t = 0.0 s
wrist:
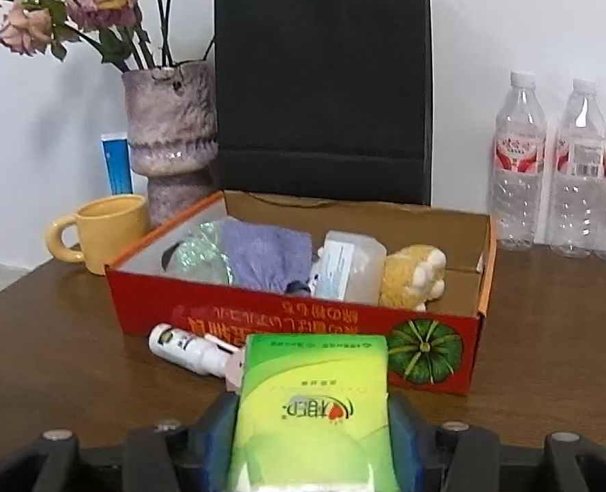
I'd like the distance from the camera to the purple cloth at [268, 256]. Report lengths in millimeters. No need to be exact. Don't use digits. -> Four hundred ninety-eight millimetres.
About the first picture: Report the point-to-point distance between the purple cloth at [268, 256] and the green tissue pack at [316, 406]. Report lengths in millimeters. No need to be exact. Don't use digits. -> Three hundred seventy-nine millimetres.
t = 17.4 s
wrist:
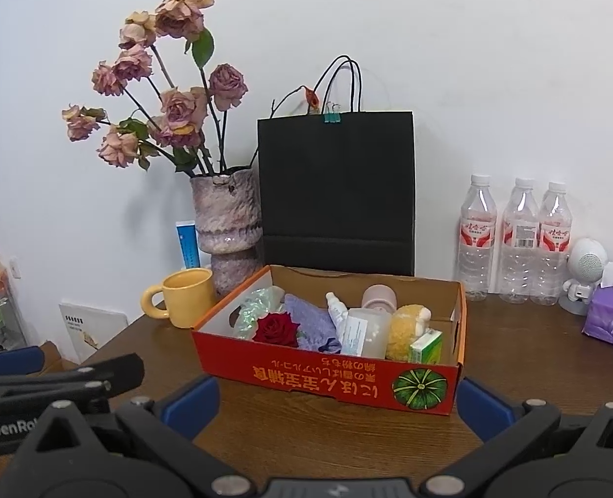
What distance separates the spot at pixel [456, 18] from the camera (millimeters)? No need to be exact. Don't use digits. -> Five hundred twenty millimetres.
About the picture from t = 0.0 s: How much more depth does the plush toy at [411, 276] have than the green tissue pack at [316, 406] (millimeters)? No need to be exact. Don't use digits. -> Three hundred nineteen millimetres.
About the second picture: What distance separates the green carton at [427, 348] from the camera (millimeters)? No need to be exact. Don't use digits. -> Three hundred seventy-nine millimetres.
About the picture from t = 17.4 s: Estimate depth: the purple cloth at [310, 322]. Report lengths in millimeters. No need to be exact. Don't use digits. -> Five hundred eleven millimetres.
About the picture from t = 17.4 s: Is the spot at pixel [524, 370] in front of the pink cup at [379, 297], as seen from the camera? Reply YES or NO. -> YES.
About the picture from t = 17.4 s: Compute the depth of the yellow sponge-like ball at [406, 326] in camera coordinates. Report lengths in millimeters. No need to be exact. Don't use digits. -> Four hundred forty-three millimetres.
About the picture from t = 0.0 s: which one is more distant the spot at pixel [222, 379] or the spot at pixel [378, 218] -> The spot at pixel [378, 218].
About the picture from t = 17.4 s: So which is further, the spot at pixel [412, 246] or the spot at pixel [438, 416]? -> The spot at pixel [412, 246].
